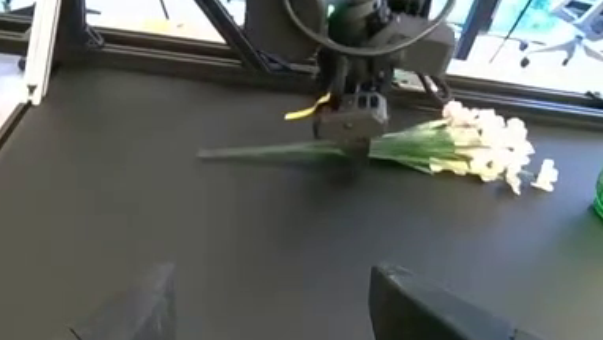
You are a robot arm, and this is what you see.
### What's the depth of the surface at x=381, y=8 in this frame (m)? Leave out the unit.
0.413

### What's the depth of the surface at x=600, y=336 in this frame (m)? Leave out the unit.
0.397

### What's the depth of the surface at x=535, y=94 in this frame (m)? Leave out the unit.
0.751

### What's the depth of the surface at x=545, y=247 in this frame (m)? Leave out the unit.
0.476

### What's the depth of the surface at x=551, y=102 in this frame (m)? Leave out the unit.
0.744

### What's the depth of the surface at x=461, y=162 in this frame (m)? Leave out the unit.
0.546

